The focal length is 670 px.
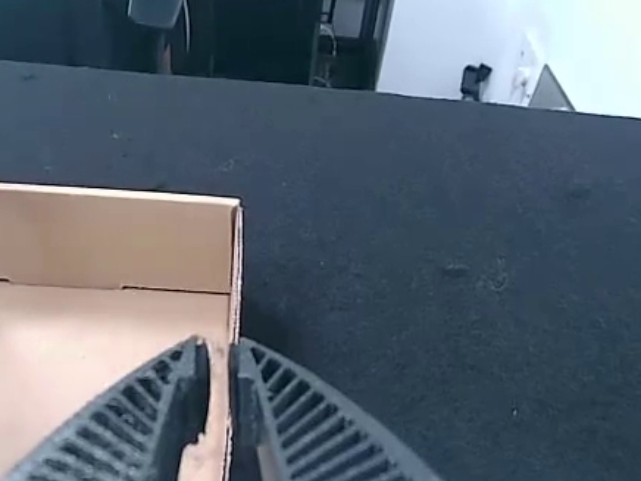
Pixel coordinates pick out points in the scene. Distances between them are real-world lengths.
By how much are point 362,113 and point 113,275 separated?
0.21 m

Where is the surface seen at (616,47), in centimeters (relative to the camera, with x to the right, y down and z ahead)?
(45.2, -29.6, 106.9)

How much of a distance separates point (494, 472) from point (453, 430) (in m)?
0.02

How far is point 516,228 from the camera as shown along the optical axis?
13.89 inches

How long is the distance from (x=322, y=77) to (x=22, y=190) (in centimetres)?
166.2

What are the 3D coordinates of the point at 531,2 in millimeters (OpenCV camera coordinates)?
(432, -491, 1420)

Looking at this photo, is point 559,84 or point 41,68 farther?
point 559,84

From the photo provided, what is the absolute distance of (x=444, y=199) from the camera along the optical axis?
36.6 centimetres

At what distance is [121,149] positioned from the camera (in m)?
0.37

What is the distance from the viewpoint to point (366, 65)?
1879mm

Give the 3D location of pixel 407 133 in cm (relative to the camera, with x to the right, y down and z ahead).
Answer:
(5.3, -6.6, 41.3)

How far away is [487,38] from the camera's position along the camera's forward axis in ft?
5.29

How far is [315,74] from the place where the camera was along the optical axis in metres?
1.80

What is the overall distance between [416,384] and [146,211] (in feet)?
0.42

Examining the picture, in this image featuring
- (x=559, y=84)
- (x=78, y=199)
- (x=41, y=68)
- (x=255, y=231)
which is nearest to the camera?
(x=78, y=199)

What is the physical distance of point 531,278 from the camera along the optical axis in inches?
12.80

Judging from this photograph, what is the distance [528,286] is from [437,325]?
54mm

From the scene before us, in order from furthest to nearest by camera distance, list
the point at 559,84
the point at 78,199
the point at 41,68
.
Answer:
1. the point at 559,84
2. the point at 41,68
3. the point at 78,199

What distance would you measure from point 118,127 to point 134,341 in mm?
170

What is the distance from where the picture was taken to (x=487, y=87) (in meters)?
1.65

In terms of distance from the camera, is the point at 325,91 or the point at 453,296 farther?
the point at 325,91

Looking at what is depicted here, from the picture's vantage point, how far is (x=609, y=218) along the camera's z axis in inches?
14.44

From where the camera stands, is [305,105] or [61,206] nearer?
[61,206]
